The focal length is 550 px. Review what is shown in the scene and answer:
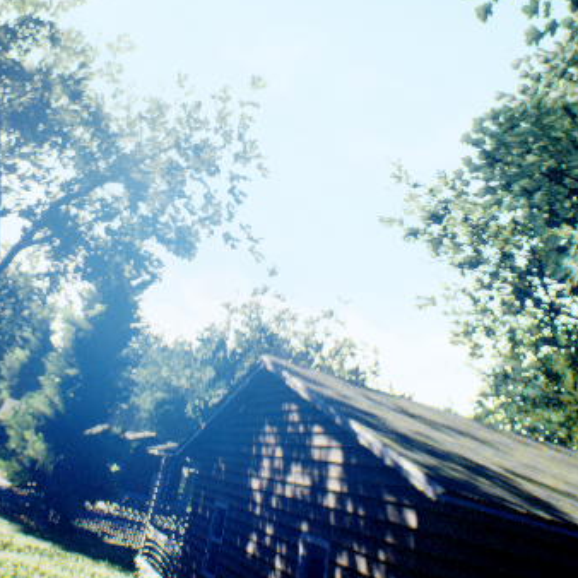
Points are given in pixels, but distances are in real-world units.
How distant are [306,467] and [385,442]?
3355mm

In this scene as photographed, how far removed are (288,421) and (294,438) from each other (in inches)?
22.4

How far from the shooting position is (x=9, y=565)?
18438 millimetres

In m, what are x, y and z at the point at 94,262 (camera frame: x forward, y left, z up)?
(18.37, 6.81, 0.97)

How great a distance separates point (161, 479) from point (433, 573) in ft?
49.2

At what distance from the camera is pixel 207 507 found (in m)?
15.4

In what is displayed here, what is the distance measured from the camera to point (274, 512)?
11744 millimetres

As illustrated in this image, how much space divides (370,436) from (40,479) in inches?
937

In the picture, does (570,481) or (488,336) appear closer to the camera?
(570,481)

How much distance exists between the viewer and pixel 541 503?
7841mm

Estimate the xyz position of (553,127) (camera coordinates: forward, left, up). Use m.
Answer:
(11.94, -5.43, 3.49)

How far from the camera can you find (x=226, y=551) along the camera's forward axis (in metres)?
13.4

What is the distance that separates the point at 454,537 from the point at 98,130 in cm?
1810

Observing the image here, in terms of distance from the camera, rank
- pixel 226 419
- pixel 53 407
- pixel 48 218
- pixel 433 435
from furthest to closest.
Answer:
pixel 53 407 > pixel 48 218 > pixel 226 419 > pixel 433 435

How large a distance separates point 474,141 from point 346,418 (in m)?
8.20

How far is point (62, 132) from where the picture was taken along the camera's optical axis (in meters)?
20.1

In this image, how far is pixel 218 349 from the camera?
80.9m

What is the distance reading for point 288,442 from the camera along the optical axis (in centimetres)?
1205

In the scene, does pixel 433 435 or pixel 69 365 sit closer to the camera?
pixel 433 435

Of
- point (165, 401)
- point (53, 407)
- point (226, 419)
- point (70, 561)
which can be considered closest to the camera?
point (226, 419)

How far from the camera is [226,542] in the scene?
13521mm

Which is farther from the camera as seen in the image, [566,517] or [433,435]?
[433,435]

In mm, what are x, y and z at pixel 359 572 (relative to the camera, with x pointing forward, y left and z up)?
(8777, -890, -3881)
